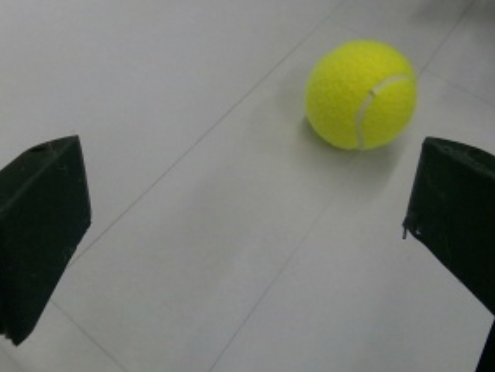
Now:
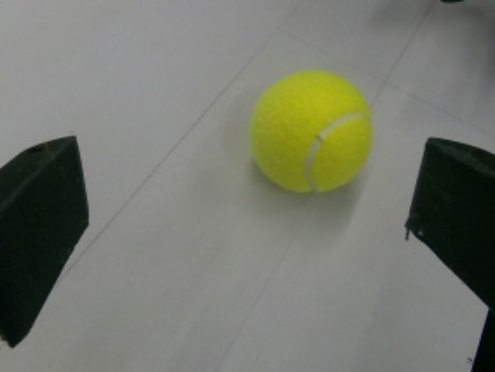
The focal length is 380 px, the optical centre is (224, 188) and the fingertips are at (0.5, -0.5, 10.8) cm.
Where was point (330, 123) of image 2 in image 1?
[382, 80]
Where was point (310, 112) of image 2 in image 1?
[365, 70]
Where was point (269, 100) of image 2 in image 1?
[327, 62]
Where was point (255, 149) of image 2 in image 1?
[310, 106]
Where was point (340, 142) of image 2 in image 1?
[390, 98]
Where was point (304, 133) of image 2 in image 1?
[358, 88]
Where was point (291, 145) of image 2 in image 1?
[346, 99]
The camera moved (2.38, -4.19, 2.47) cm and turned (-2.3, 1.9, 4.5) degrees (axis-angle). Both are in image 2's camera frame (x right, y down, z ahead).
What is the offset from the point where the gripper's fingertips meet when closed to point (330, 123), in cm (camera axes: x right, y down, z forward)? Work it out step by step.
Same point in image 1: (382, 80)
Lens distortion: small
Without the rotation = (382, 80) rotated by (2.3, -1.9, -4.5) degrees = (360, 53)
Disparity in y = 53 - 123 = -70 px
Pixels from centre = 53 - 188 = -135 px
Depth = (focal length * move down - pixels from centre * move ahead) / disparity = (380 * (-4.19) - (-135) * 2.47) / (-70) = (-1592.2 - (-333.45)) / (-70) = -1258.75 / (-70) = 18.0 cm
Right of the camera = (x - centre x) * depth / focal length = (330 - 224) * 18.0 / 380 = 5.0 cm
Down from the camera = (y - centre y) * depth / focal length = (123 - 188) * 18.0 / 380 = -3.1 cm
From the fingertips = (right, down, depth) - fingertips = (5.0, -3.1, 18.0) - (0.5, -0.5, 10.8) = (4.5, -2.6, 7.2) cm
Between the fingers? no
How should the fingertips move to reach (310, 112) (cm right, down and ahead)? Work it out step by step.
Same point in image 1: (365, 70)
Lens distortion: small
Without the rotation = (365, 70) rotated by (2.3, -1.9, -4.5) degrees = (342, 44)
Disparity in y = 44 - 112 = -68 px
Pixels from centre = 44 - 188 = -144 px
Depth = (focal length * move down - pixels from centre * move ahead) / disparity = (380 * (-4.19) - (-144) * 2.47) / (-68) = (-1592.2 - (-355.68)) / (-68) = -1236.52 / (-68) = 18.2 cm
Right of the camera = (x - centre x) * depth / focal length = (310 - 224) * 18.2 / 380 = 4.1 cm
Down from the camera = (y - centre y) * depth / focal length = (112 - 188) * 18.2 / 380 = -3.6 cm
From the fingertips = (right, down, depth) - fingertips = (4.1, -3.6, 18.2) - (0.5, -0.5, 10.8) = (3.6, -3.1, 7.4) cm
Between the fingers? no
